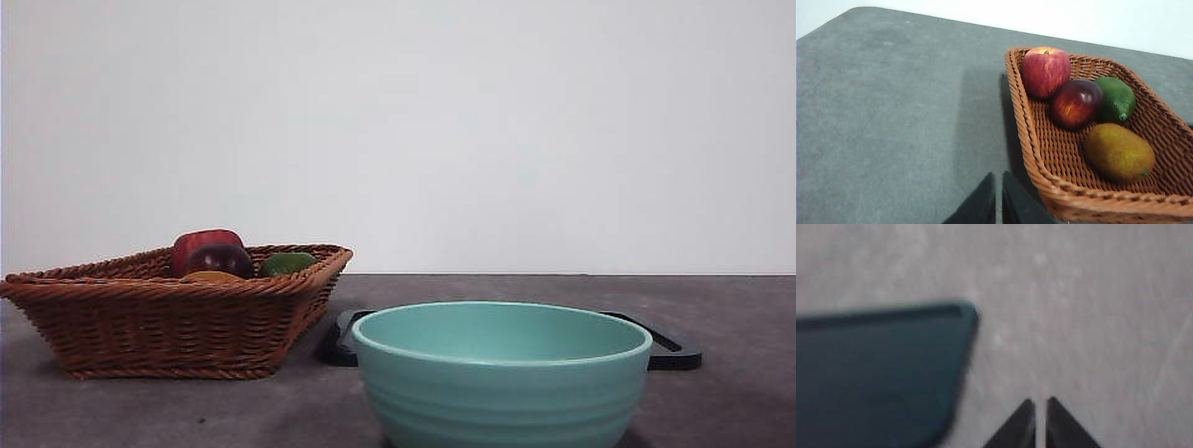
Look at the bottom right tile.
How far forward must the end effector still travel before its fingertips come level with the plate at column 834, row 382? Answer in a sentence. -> Only counting the approach direction, the plate at column 834, row 382 is forward of the fingertip plane by 18.9 centimetres.
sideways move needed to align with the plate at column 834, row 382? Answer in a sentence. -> Relative to the jaws, the side-to-side position of the plate at column 834, row 382 is 15.4 centimetres to the left.
